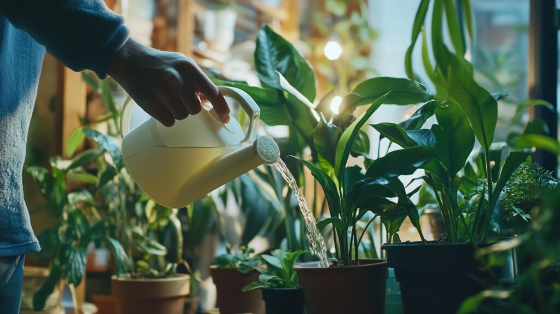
I want to know how far the dark gray plant pot located at (437,274) is from the camera. Answer: It's roughly 1.35 m from the lens.
Range to the watering can located at (194,151)? Answer: Roughly 1.42 m.
Please tell me whether the spot at (85,59) or the spot at (268,110) is farther from the camera. Answer: I think the spot at (268,110).
distance from camera to the spot at (217,175)? Answer: Depth: 1.40 m.
From this vantage point, how far off is the spot at (201,177)? Answer: Close to 1.41 m.
